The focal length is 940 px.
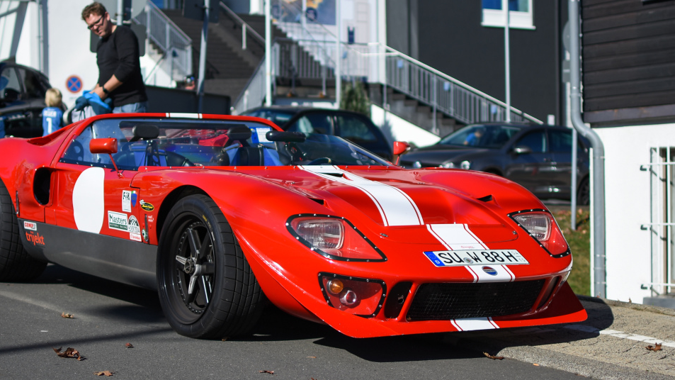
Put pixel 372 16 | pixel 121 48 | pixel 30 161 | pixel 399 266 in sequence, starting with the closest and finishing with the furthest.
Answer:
pixel 399 266
pixel 30 161
pixel 121 48
pixel 372 16

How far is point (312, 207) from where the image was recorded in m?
4.30

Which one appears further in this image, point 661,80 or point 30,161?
point 661,80

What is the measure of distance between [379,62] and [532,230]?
69.7ft

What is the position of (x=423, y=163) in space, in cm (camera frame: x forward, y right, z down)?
(1386, 126, -39)

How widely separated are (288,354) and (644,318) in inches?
92.1

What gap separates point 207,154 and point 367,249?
5.40 feet

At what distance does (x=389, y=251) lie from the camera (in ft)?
13.7

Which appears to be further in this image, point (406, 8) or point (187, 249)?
point (406, 8)

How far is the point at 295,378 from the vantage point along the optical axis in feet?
13.0

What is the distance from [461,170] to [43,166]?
8.64 feet

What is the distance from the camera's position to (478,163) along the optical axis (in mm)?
14146

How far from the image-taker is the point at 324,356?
4413mm

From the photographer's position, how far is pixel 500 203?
492 cm

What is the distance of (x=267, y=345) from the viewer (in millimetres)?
4591

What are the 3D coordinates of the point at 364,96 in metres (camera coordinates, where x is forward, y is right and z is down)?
(23.54, 0.67, -2.35)

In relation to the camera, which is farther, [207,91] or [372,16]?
[372,16]

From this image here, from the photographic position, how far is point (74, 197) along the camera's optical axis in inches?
221

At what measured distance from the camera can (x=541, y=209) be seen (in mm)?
4958

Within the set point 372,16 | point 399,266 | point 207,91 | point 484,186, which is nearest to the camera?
point 399,266

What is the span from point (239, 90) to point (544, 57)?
1021 cm

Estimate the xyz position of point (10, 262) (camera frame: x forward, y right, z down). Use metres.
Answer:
(6.15, -2.17, 0.48)

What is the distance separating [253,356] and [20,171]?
2.60m
